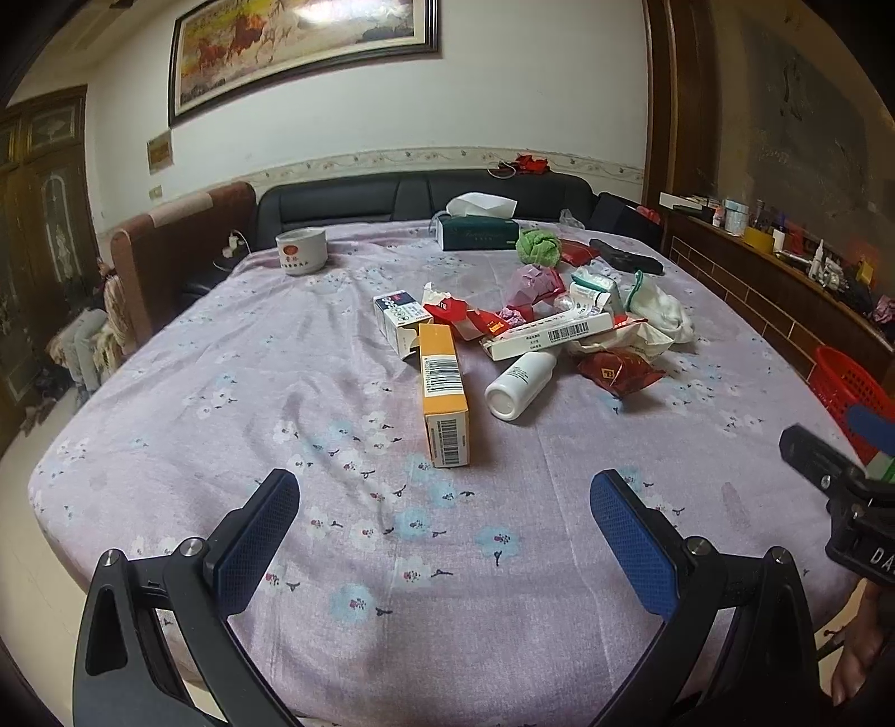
Prompt: For a two-finger grasp, how wide is the white bottle at x=520, y=382? Reply in plain English.
Response: My estimate is 0.030m.

Prompt: For a two-finger grasp, how wide is the orange box at x=443, y=397? Reply in plain English.
Response: My estimate is 0.024m.

Prompt: I want to know how far the green tissue box at x=477, y=231 is from the camera. Reply in plain English.
Response: I'd estimate 0.587m.

Prompt: The red wrapper at x=617, y=372 — depth? Reply in plain English.
Response: I'd say 0.242m.

Prompt: Which has more distance from the camera: the long white box at x=551, y=335 or the white cup at x=302, y=251? Reply in plain English.
Response: The white cup is further.

Prompt: Find the distance between the orange box at x=443, y=397 and the camera. Reply in plain English.
Response: I'd estimate 0.193m.

